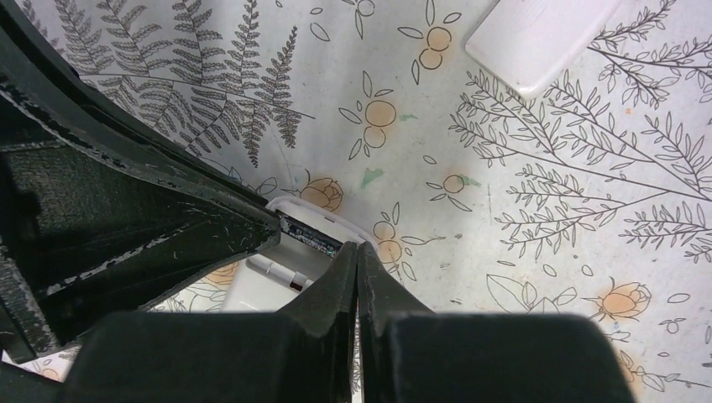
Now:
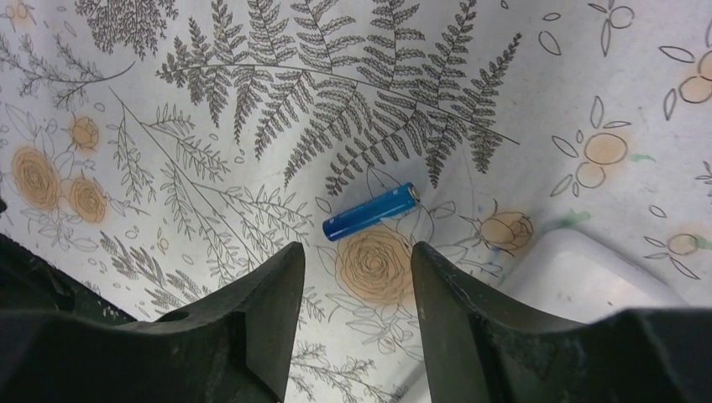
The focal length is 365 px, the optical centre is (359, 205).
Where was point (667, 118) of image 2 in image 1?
[417, 83]
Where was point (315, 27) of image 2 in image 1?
[126, 35]
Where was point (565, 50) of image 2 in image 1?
[332, 37]
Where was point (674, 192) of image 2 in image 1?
[437, 142]
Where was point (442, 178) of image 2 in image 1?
[260, 157]
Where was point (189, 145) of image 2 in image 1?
hidden
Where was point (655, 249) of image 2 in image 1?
[436, 192]
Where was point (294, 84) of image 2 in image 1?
[117, 89]
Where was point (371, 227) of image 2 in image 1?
hidden
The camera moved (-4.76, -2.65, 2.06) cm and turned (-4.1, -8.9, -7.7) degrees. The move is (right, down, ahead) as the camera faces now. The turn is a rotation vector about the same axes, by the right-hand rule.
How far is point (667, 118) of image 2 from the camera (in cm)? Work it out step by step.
Same point in image 1: (417, 83)
Lens distortion: small
Corrected for the turn = (417, 83) rotated by (4.1, 8.9, 7.7) degrees = (499, 61)
Parallax in x = 499 - 667 = -168 px
Pixels from centre = 499 - 359 = 140 px
Depth = (focal length * move right - pixels from centre * move ahead) / parallax = (365 * (-4.76) - 140 * 2.06) / (-168) = (-1737.4 - 288.4) / (-168) = -2025.8 / (-168) = 12.1 cm
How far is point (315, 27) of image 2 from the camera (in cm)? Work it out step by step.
Same point in image 1: (126, 35)
Lens distortion: small
Corrected for the turn = (126, 35) rotated by (4.1, 8.9, 7.7) degrees = (217, -8)
Parallax in x = 217 - 315 = -98 px
Pixels from centre = 217 - 359 = -142 px
Depth = (focal length * move right - pixels from centre * move ahead) / parallax = (365 * (-4.76) - (-142) * 2.06) / (-98) = (-1737.4 - (-292.52)) / (-98) = -1444.88 / (-98) = 14.7 cm
